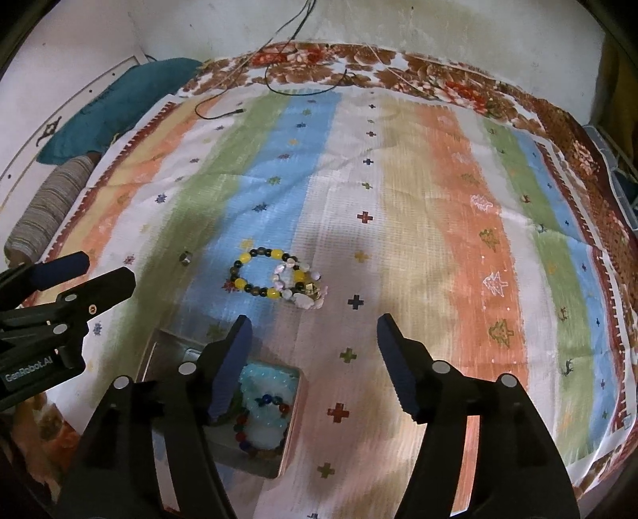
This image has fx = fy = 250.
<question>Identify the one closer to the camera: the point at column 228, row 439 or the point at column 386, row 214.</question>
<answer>point at column 228, row 439</answer>
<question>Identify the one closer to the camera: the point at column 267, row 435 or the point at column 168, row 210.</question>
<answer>point at column 267, row 435</answer>
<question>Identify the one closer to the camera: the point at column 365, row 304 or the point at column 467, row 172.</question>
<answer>point at column 365, row 304</answer>
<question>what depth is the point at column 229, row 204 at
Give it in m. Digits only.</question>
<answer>0.336</answer>
